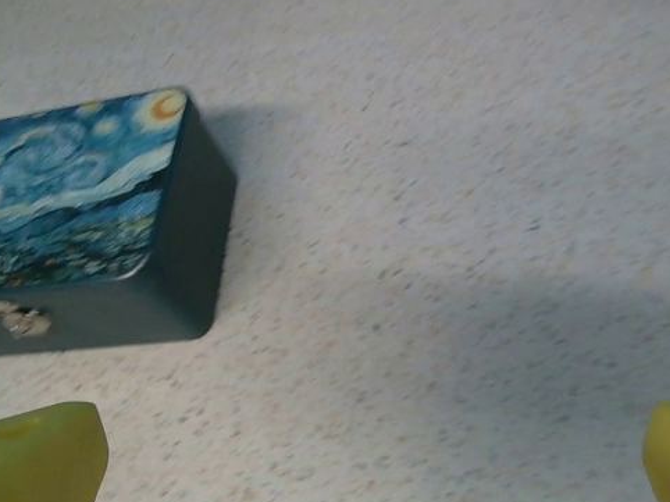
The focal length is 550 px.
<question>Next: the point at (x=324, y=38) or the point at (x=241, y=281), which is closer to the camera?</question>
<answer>The point at (x=241, y=281)</answer>
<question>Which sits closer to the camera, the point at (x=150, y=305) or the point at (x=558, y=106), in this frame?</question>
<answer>The point at (x=150, y=305)</answer>
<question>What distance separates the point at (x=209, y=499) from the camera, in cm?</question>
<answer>26.2 cm</answer>
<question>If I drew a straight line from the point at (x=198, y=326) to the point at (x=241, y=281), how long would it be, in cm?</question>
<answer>3.8 cm</answer>
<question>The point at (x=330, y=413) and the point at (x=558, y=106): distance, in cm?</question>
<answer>23.2 cm</answer>
